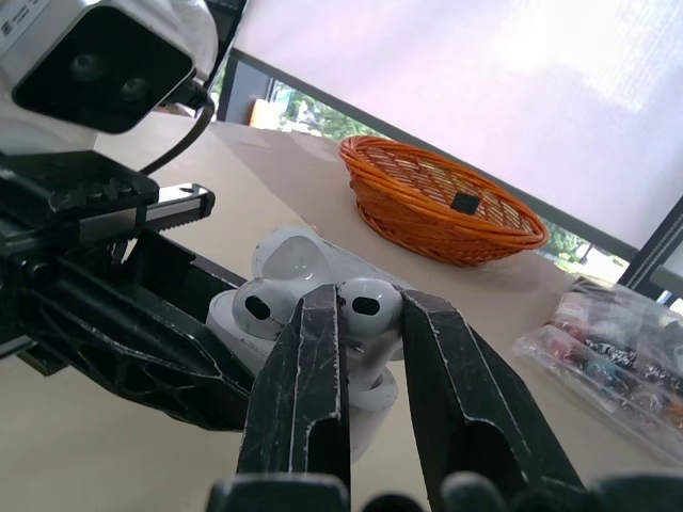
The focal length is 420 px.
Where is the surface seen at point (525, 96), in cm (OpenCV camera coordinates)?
(33.4, -29.4, 74.8)

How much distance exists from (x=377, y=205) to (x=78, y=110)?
0.336 meters

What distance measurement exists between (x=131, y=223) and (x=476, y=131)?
0.792 m

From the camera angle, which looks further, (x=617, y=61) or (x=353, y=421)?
(x=617, y=61)

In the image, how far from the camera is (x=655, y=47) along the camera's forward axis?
63.0 cm

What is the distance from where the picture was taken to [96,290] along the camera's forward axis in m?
0.103

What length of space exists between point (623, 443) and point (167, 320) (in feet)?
1.064

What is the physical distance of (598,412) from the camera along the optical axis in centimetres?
29.9

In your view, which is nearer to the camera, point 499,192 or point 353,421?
point 353,421

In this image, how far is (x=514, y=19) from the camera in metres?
0.745

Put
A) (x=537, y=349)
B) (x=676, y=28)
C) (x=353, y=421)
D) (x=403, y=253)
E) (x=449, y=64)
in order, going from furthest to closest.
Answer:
(x=449, y=64) > (x=676, y=28) > (x=403, y=253) > (x=537, y=349) > (x=353, y=421)

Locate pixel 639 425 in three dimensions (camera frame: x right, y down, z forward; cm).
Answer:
(20.7, 11.6, 28.4)

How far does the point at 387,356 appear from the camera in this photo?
101mm

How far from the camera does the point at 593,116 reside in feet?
2.249

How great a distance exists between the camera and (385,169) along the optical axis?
23.06 inches

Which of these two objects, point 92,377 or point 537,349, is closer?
point 92,377

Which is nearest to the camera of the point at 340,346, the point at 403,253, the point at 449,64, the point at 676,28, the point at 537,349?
the point at 340,346

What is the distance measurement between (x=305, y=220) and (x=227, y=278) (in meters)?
0.311

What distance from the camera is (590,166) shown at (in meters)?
0.695

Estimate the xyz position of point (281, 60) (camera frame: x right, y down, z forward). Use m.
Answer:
(-0.161, -0.524, 1.094)

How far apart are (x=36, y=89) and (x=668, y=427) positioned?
37.8 centimetres

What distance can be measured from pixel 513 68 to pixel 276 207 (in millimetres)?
580

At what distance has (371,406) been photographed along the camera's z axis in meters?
0.099
